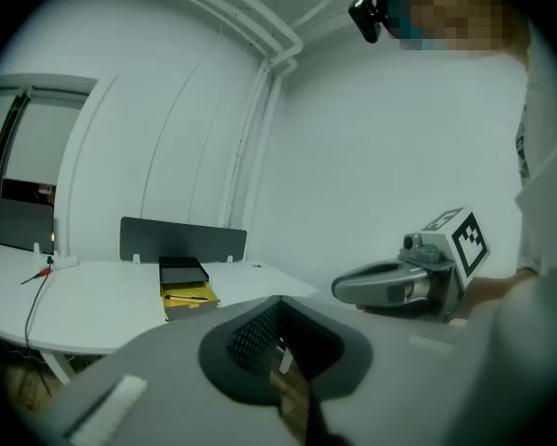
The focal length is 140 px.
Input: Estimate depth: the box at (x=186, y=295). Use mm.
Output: About 480 millimeters.
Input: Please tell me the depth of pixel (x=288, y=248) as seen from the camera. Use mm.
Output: Looks like 1088 millimeters.
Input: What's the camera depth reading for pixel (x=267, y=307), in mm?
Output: Its depth is about 84 millimeters.
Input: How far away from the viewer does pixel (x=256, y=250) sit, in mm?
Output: Depth: 1236 millimeters.
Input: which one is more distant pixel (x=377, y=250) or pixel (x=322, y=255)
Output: It would be pixel (x=322, y=255).
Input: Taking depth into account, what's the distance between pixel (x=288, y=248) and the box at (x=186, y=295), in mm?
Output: About 762 millimeters, straight-line.
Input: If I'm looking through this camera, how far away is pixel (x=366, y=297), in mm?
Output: About 123 millimeters from the camera.
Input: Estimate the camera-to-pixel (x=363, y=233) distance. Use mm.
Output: That's 761 millimeters.
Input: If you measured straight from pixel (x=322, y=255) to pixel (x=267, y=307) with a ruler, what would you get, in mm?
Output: 895 millimeters
